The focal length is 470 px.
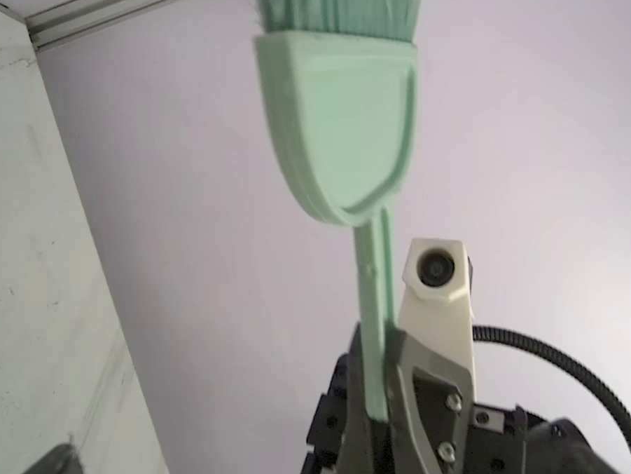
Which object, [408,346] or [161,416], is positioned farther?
[161,416]

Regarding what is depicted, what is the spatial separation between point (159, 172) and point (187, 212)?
2.45 inches

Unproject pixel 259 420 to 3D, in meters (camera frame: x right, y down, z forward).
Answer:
(-0.075, 0.228, 0.657)

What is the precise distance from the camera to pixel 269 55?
9.9 centimetres

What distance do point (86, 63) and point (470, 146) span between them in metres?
0.510

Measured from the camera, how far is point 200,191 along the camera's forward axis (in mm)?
628

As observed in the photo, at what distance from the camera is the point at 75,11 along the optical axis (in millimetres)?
589

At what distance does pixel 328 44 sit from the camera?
0.356 feet

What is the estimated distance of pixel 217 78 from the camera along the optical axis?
0.610 meters

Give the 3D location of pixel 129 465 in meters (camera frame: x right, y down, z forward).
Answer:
(-0.191, 0.219, 0.510)

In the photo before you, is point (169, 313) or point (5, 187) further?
point (169, 313)

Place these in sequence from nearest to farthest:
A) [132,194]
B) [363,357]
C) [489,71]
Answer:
[363,357] → [489,71] → [132,194]

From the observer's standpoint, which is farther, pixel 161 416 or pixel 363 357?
pixel 161 416

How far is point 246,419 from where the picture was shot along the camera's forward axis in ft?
2.157

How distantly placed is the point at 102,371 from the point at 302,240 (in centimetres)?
26.8

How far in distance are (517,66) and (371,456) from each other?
536mm

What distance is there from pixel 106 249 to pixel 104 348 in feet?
0.525

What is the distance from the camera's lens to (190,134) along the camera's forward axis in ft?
2.035

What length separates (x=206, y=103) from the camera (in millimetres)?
615

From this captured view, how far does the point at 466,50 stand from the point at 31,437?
1.933 feet

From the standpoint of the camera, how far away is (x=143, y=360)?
2.149ft

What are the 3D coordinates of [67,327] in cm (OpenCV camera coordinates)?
(-23.9, 8.0, 47.1)

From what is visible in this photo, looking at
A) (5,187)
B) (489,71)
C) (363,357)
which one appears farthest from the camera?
(489,71)
